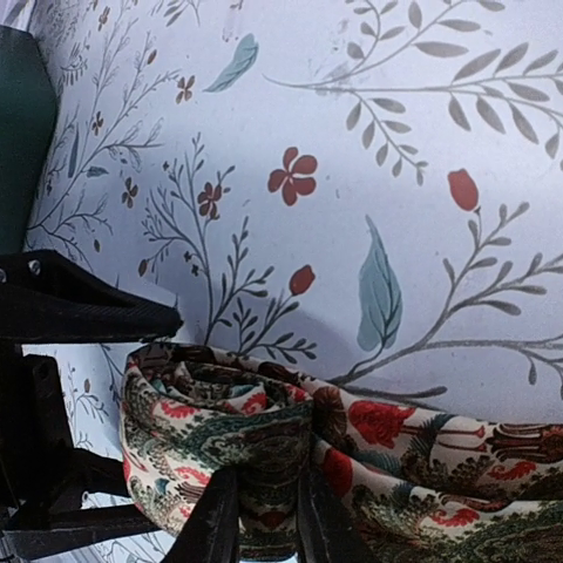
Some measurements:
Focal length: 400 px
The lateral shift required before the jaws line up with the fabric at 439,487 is 3.8 centimetres right.
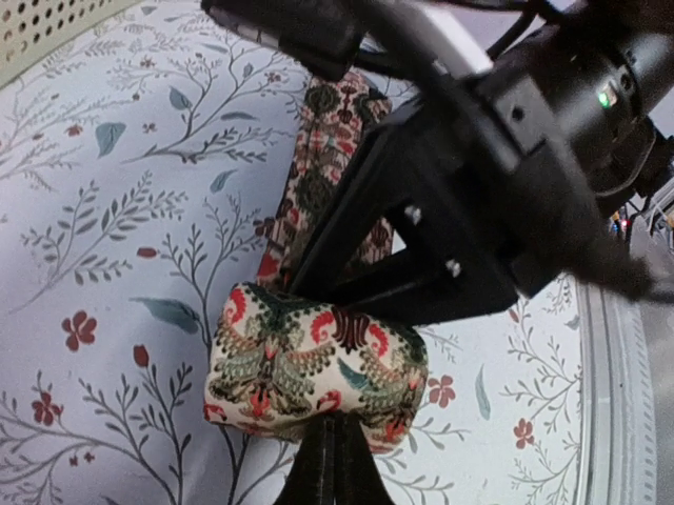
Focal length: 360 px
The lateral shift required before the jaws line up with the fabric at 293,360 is 1.1 centimetres left.
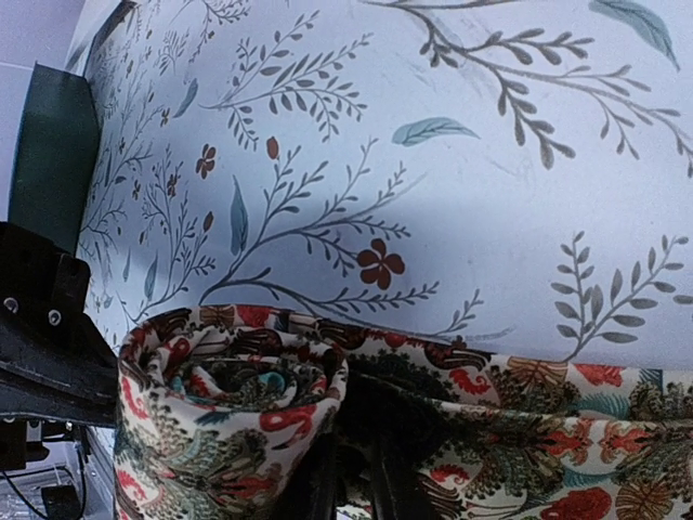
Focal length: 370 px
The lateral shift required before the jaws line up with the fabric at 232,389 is 3.1 centimetres left.
